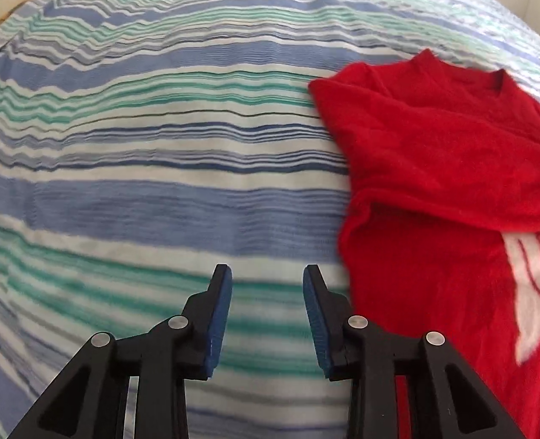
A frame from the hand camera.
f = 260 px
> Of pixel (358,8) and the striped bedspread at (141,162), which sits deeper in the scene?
pixel (358,8)
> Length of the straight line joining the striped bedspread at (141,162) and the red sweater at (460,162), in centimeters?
around 24.0 centimeters
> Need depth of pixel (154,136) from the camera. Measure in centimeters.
around 19.1 centimeters
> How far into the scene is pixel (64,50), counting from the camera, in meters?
around 0.266 meters
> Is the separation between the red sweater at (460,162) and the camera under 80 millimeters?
nope
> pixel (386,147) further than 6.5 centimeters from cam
yep
